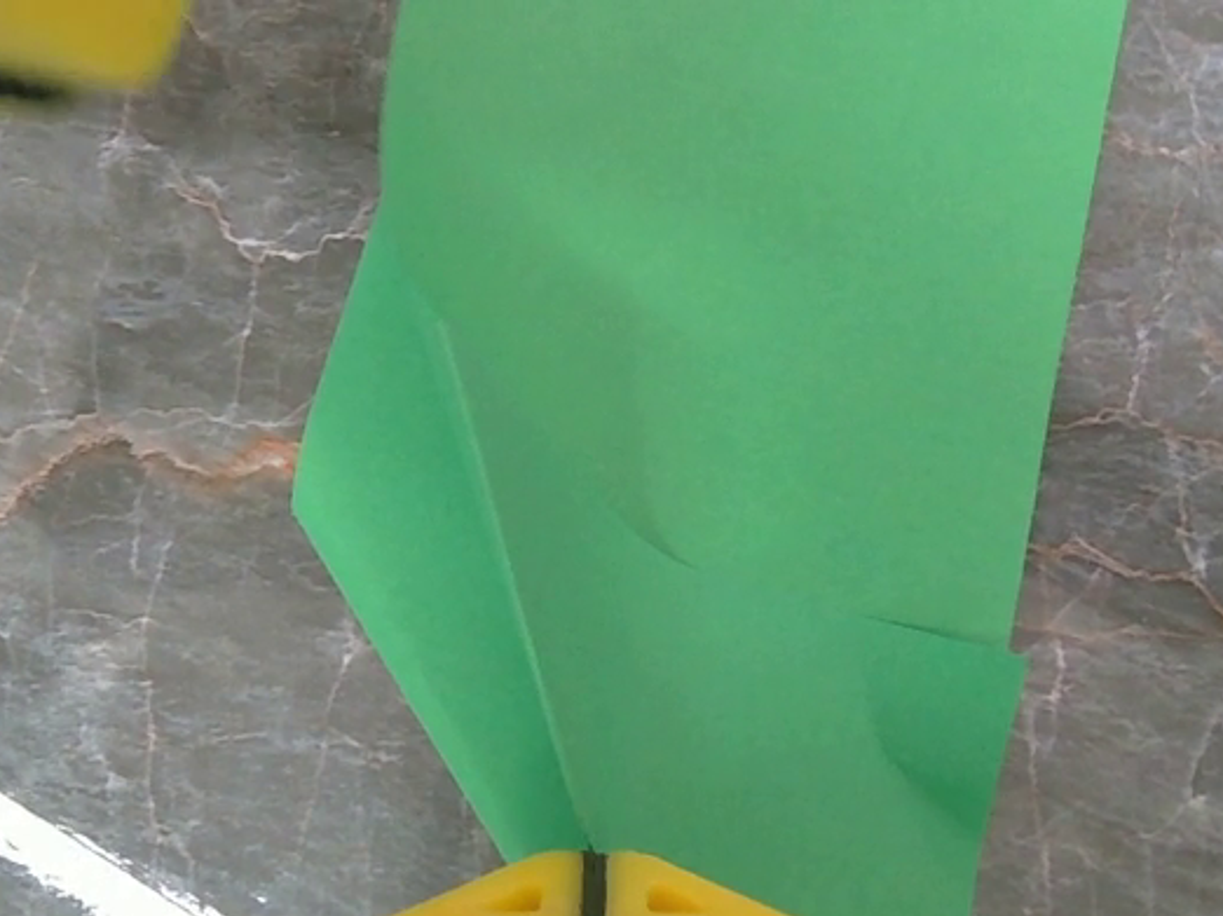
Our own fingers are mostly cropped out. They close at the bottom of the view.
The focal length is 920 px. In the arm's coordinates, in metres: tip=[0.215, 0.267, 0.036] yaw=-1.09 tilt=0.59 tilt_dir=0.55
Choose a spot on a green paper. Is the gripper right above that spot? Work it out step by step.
Green paper: at (678, 427)
Going straight down, the gripper lands at: (614, 856)
Error right in the picture: about 0.009 m
Error up in the picture: about 0.055 m
Picture right, in the arm's axes = (cos(yaw), sin(yaw)) = (cos(-1.09), sin(-1.09)) = (0.462, -0.887)
Picture up, in the arm's axes = (-sin(yaw), cos(yaw)) = (0.887, 0.462)
Move = error right * picture right + error up * picture up = 0.009 * (0.462, -0.887) + 0.055 * (0.887, 0.462) = (0.053, 0.017) m
New position = tip + move = (0.215, 0.267) + (0.053, 0.017) = (0.268, 0.284) m
Length of the move = sqrt(0.053^2 + 0.017^2) = 0.056 m
Lined up (within 0.02 m)? 0.056 >= 0.02, so no
